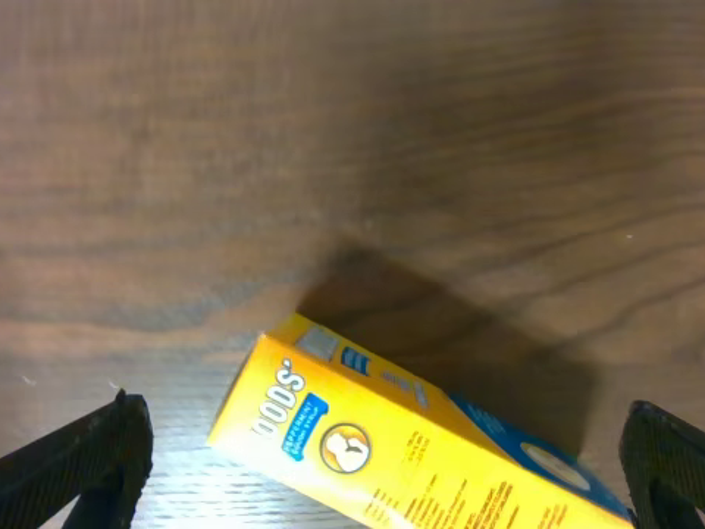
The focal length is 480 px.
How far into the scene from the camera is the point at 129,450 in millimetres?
92

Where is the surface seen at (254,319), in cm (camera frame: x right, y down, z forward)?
(-4.3, 2.4, 21.4)

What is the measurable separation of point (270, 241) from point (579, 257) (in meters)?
0.137

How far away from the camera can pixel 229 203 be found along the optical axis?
21.6 centimetres

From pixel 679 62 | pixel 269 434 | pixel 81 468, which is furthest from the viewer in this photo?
pixel 679 62

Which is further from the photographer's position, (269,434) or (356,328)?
(356,328)

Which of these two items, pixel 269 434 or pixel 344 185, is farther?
pixel 344 185

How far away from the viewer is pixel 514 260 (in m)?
0.207

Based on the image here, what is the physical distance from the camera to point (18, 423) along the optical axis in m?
0.220

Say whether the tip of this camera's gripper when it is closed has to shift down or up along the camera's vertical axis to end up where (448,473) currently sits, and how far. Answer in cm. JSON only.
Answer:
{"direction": "down", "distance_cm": 3.2}

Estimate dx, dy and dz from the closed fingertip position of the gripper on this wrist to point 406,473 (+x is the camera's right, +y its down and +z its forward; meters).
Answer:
(0.011, 0.032, 0.055)

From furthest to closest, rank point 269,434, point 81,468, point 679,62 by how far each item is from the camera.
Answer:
point 679,62 > point 269,434 > point 81,468

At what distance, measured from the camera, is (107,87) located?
0.723 ft

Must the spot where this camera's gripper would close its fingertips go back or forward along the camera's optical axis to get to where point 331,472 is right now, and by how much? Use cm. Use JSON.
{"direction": "forward", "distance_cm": 5.6}

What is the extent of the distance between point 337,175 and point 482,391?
115mm

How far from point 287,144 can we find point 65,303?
0.121 m

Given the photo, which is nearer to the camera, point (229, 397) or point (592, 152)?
point (229, 397)

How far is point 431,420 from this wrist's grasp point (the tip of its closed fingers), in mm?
61

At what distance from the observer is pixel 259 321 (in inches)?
8.42

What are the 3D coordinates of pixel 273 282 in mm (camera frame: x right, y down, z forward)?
(-34, 8, 214)

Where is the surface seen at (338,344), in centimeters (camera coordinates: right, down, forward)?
(-0.5, 3.1, 18.9)

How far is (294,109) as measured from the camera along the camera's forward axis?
8.45 inches

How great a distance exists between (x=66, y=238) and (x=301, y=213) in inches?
4.17

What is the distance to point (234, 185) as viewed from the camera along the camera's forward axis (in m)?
0.216

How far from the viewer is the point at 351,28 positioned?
21.3 centimetres

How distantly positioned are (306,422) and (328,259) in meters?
0.080

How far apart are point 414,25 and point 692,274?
16.7 cm
